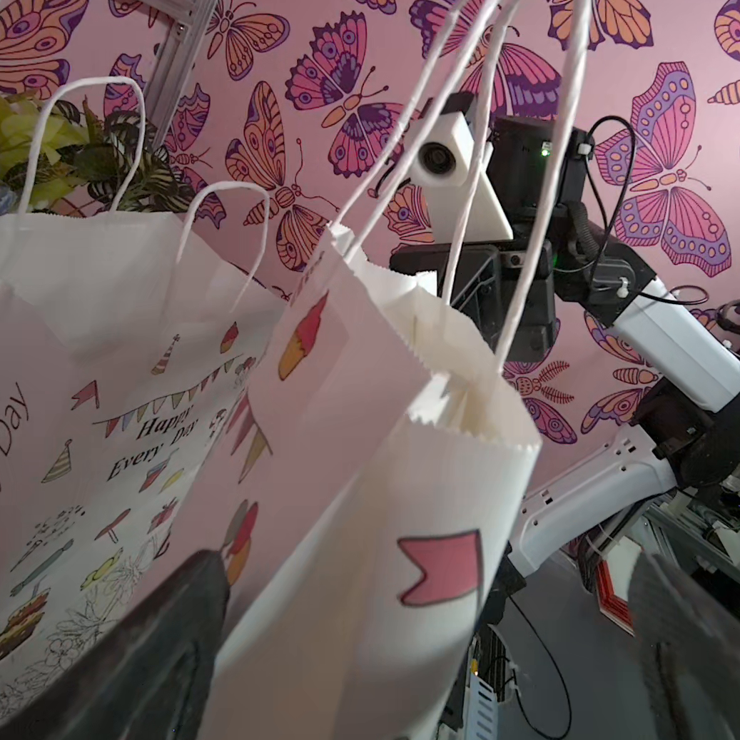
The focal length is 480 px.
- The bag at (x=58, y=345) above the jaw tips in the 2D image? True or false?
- True.
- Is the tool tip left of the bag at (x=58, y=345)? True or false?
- False.
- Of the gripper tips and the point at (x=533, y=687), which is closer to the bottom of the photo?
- The point at (x=533, y=687).
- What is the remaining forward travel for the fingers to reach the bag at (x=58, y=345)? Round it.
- 6 in.
